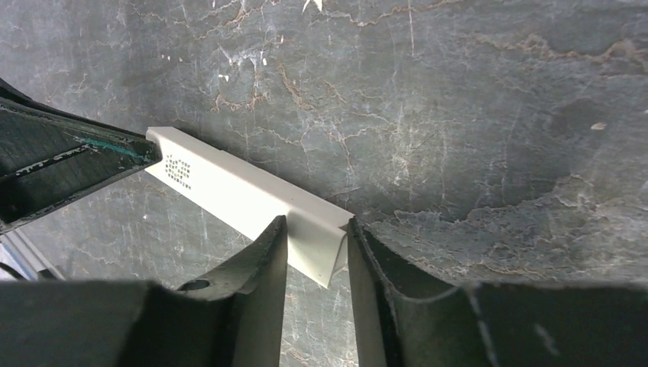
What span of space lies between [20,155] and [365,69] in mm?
180

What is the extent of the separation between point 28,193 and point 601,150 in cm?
25.2

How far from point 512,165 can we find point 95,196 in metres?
0.360

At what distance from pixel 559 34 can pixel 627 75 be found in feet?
0.075

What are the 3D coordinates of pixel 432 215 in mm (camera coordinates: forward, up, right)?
(138, -13, 46)

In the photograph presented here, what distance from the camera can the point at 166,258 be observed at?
0.873 ft

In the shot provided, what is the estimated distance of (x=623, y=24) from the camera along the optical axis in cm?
9.8

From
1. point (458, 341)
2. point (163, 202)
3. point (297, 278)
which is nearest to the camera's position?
point (458, 341)

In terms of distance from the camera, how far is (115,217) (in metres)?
0.308

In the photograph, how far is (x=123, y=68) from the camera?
259 millimetres

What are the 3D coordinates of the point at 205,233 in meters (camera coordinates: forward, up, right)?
(0.231, -0.034, -0.082)

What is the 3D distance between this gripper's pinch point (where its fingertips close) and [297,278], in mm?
55

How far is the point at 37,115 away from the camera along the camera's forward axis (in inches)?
6.70

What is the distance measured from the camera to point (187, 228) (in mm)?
242

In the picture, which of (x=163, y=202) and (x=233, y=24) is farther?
(x=163, y=202)

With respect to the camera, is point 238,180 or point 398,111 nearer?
point 398,111

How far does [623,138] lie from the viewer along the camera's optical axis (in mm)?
101

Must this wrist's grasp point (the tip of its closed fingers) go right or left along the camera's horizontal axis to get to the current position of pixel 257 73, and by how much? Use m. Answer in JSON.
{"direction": "left", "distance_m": 0.034}

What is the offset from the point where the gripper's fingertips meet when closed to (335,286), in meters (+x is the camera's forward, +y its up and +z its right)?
(0.024, -0.037, 0.009)

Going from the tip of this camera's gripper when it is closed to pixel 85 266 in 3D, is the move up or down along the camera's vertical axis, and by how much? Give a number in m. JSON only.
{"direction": "down", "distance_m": 0.076}

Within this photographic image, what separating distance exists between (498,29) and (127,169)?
198mm

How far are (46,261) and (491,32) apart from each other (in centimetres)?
56.8

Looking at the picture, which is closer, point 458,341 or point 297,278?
point 458,341

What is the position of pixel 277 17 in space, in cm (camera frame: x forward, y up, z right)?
(16.8, 8.5, -2.3)

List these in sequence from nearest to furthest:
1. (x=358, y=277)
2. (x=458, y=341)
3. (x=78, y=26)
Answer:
(x=458, y=341)
(x=358, y=277)
(x=78, y=26)

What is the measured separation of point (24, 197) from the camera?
170mm

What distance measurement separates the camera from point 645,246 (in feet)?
0.336
